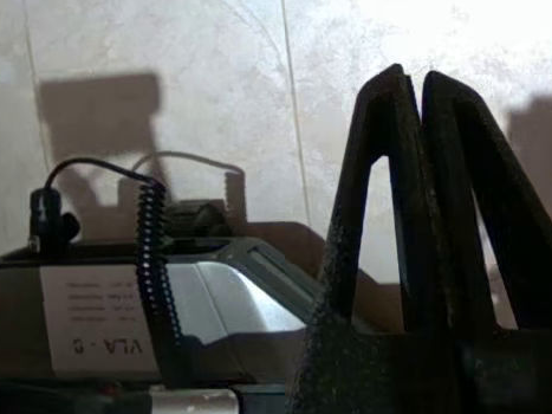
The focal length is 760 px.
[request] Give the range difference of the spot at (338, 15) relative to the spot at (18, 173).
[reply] around -14.8 centimeters
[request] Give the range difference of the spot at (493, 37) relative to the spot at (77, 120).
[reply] around -15.2 centimeters
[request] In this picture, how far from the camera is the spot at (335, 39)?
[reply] around 80.0 centimeters
